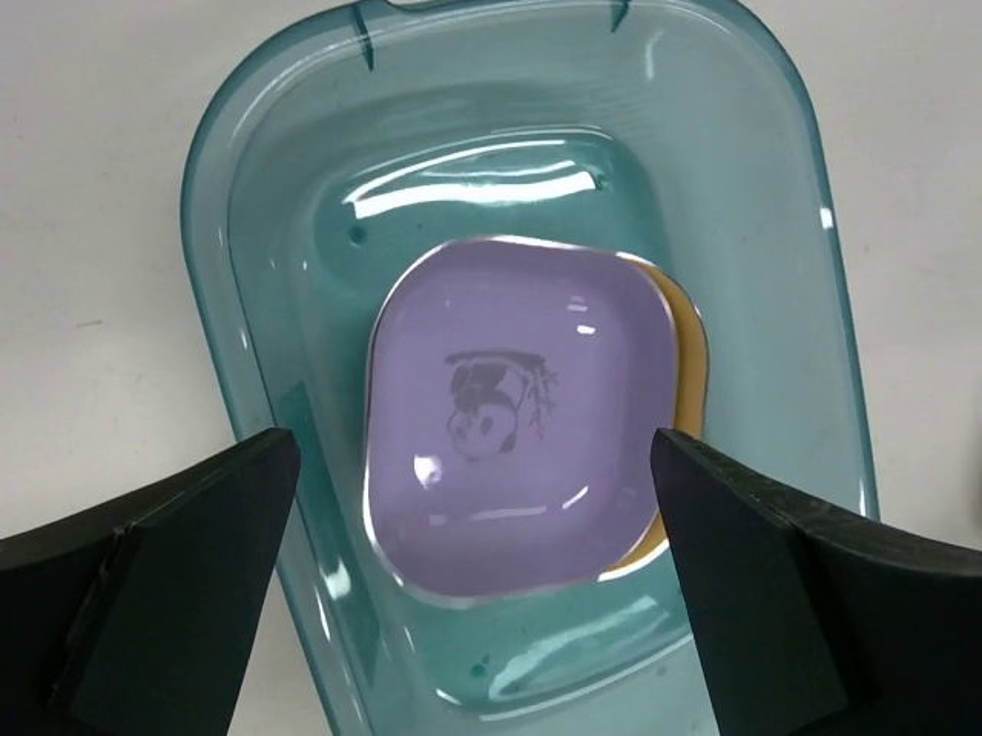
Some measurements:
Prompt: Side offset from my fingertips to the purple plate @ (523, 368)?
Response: 1.9 cm right

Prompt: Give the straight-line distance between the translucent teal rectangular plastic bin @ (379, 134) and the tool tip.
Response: about 17.5 cm

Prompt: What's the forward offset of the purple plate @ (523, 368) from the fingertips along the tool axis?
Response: about 9.5 cm

